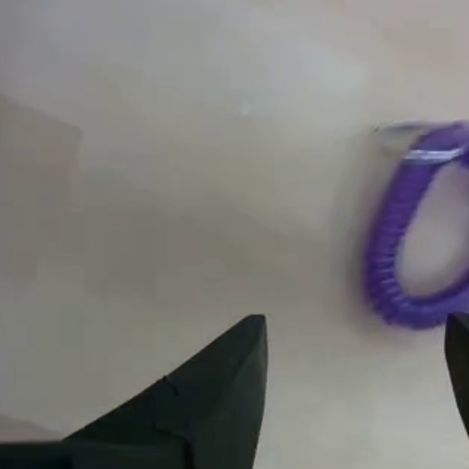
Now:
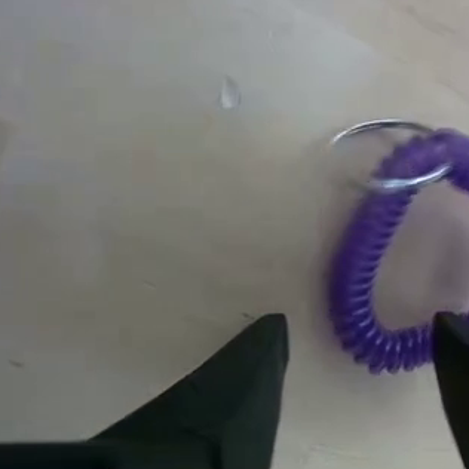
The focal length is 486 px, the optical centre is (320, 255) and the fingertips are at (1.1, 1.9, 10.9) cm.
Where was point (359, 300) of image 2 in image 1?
[388, 271]
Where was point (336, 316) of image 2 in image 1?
[368, 285]
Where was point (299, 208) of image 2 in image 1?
[316, 193]
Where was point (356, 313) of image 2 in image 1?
[385, 282]
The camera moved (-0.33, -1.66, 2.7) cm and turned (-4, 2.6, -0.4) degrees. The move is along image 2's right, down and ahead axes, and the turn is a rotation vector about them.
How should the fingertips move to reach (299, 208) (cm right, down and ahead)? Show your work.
Match in image 1: (316, 193)
Lens distortion: small
With the camera's turn undone = (316, 193) rotated by (4, -2.6, 0.4) degrees = (294, 158)
Shift in y = 158 - 208 = -50 px
Pixels from centre = 158 - 255 = -97 px
Depth = (focal length · move down - pixels from centre · move ahead) / shift = (486 · (-1.66) - (-97) · 2.7) / (-50) = (-806.76 - (-261.9)) / (-50) = -544.86 / (-50) = 10.9 cm
Right of the camera = (x - centre x) · depth / focal length = (299 - 320) · 10.9 / 486 = -0.5 cm
Down from the camera = (y - centre y) · depth / focal length = (208 - 255) · 10.9 / 486 = -1.1 cm
From the fingertips = (right, down, depth) - fingertips = (-0.5, -1.1, 10.9) - (1.1, 1.9, 10.9) = (-1.6, -3.0, 0.0) cm
Between the fingers? no
